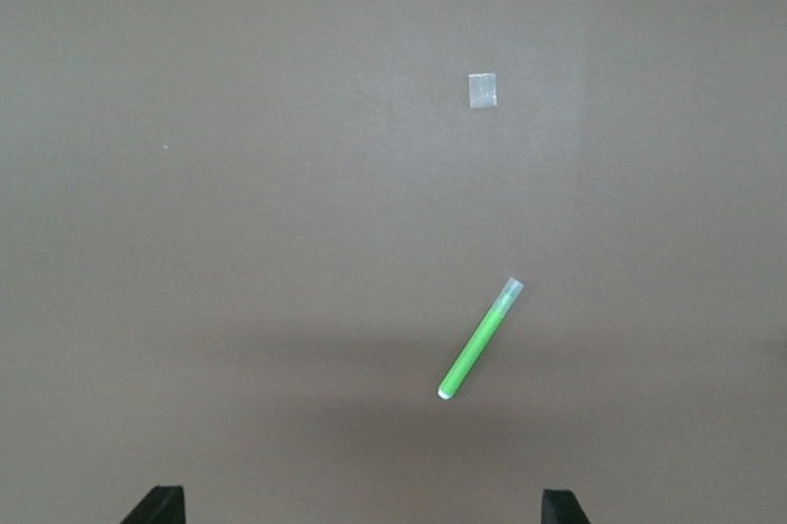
Prompt: Depth to the green pen, please. Measure in cm.
Response: 56.6 centimeters

Prompt: Relative to my fingertips, how far to the side is the green pen? Measure in cm.
Response: 6.5 centimeters right

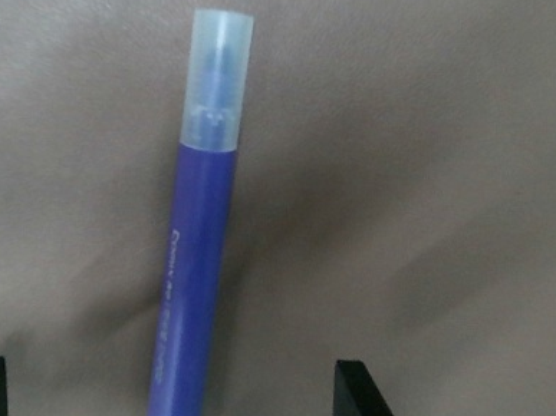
Prompt: Depth to the purple pen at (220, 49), please. Measure in cm.
Response: 14.0 centimeters

Prompt: Relative to my fingertips, how far to the side is the purple pen? Measure in cm.
Response: 1.4 centimeters right

